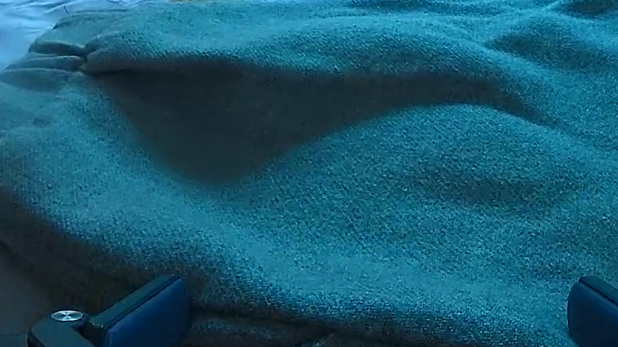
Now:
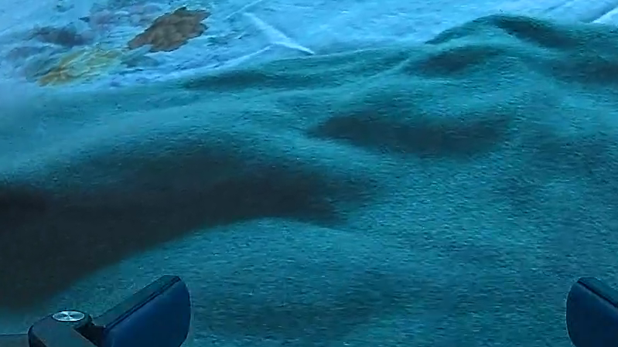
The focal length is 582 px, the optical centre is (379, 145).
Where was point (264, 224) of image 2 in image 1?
[469, 114]
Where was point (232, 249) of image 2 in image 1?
[444, 131]
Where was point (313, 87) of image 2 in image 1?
[481, 17]
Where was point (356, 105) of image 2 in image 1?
[527, 33]
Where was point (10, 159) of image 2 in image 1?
[200, 44]
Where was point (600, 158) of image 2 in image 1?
out of view
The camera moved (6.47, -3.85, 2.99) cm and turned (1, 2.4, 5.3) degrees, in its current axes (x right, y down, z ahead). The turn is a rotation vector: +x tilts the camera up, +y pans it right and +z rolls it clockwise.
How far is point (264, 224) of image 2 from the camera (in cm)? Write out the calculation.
Same point in image 1: (469, 114)
Lens distortion: small
Without the rotation = (469, 114) rotated by (-1, -2.4, -5.3) degrees = (441, 117)
Shift in x = 441 - 264 = 177 px
Pixels from centre = 441 - 379 = 62 px
Depth = (focal length * move right - pixels from centre * move ahead) / shift = (582 * 6.47 - 62 * 2.99) / 177 = (3765.54 - 185.38) / 177 = 3580.16 / 177 = 20.2 cm
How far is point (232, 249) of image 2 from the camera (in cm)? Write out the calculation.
Same point in image 1: (444, 131)
Lens distortion: small
Without the rotation = (444, 131) rotated by (-1, -2.4, -5.3) degrees = (418, 136)
Shift in x = 418 - 232 = 186 px
Pixels from centre = 418 - 379 = 39 px
Depth = (focal length * move right - pixels from centre * move ahead) / shift = (582 * 6.47 - 39 * 2.99) / 186 = (3765.54 - 116.61) / 186 = 3648.93 / 186 = 19.6 cm
